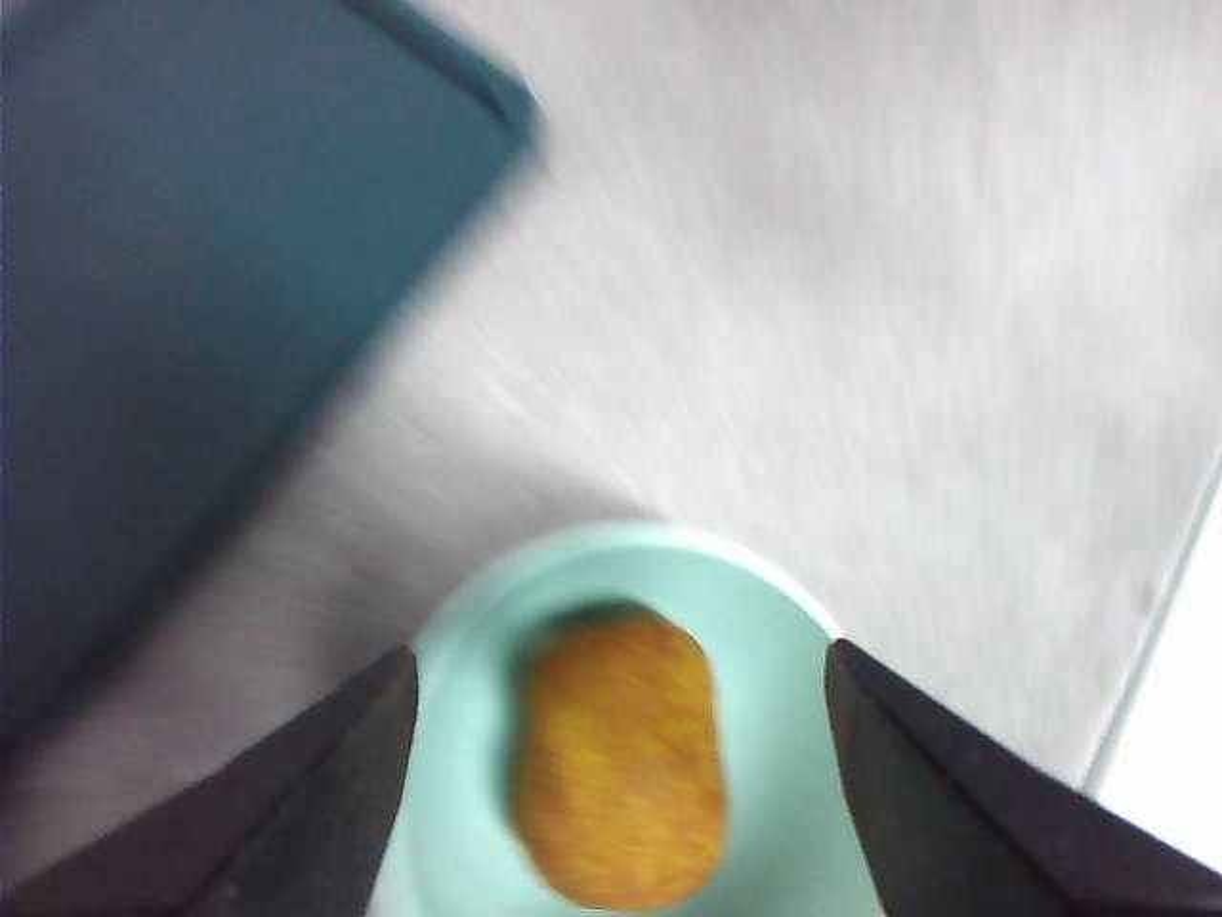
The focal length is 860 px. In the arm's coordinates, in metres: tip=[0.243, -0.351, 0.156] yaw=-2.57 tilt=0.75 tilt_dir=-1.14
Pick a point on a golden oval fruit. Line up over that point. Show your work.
Golden oval fruit: pixel (621, 755)
Where the gripper would land: (583, 723)
Gap right in the picture ~ 0.008 m
Gap up in the picture ~ -0.008 m
Picture right, in the arm's axes = (cos(yaw), sin(yaw)) = (cos(-2.57), sin(-2.57)) = (-0.841, -0.541)
Picture up, in the arm's axes = (-sin(yaw), cos(yaw)) = (0.541, -0.841)
Move = gap right * picture right + gap up * picture up = 0.008 * (-0.841, -0.541) + (-0.008) * (0.541, -0.841) = (-0.011, 0.002) m
New position = tip + move = (0.243, -0.351) + (-0.011, 0.002) = (0.232, -0.349) m
Distance to move = sqrt((-0.011)**2 + 0.002**2) = 0.011 m
Lined up already (within 0.02 m)? 0.011 < 0.02, so yes
